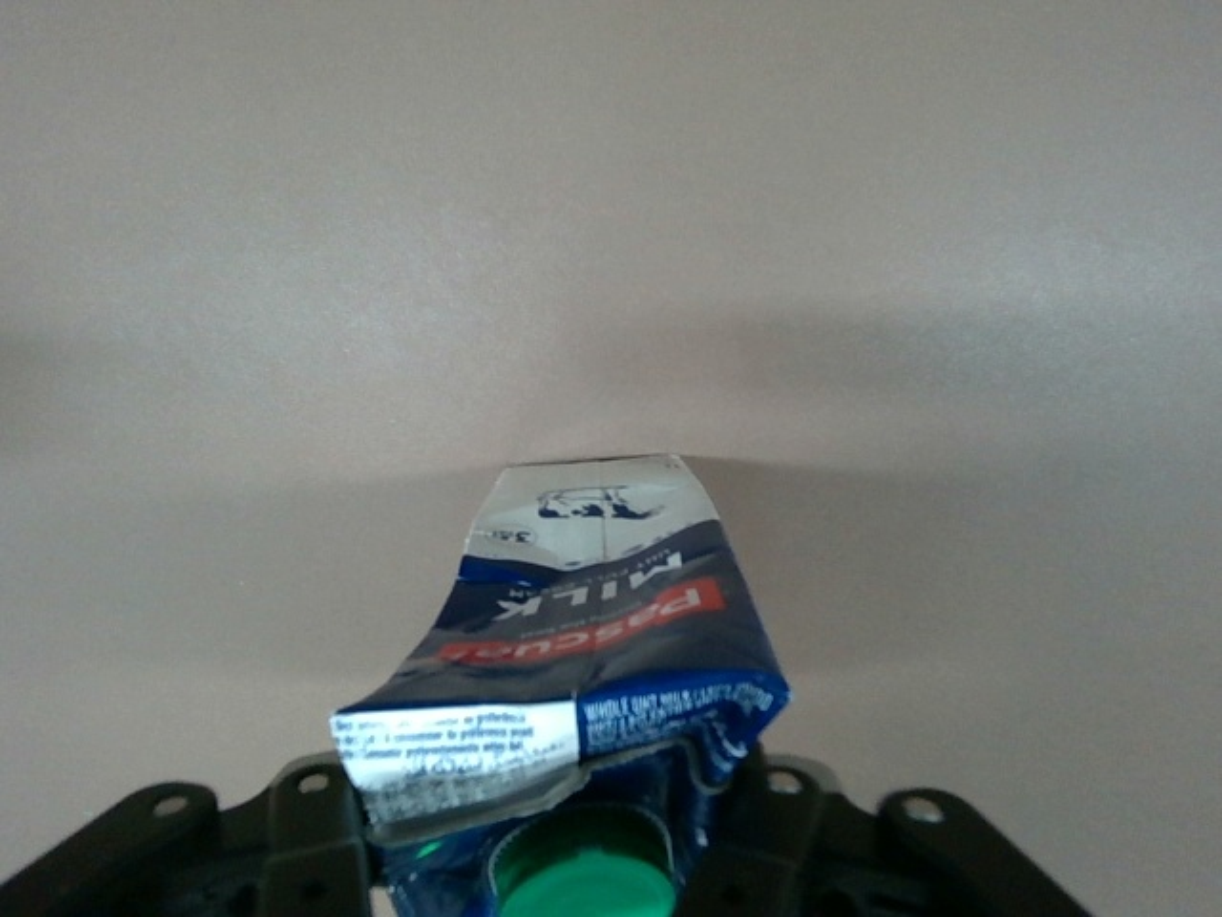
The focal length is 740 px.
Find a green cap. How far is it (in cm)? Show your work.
Position in the image: (592, 860)
Opposite edges: (491, 860), (669, 860)
Size in pixels = 669 − 491 = 178 px
Real size ≈ 2.8 cm
Distance = focal length × real size / size in pixels = 740 × 2.8 / 178 = 11.6 cm
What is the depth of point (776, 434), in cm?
29.4
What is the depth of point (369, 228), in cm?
28.0
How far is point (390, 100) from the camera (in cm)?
27.1
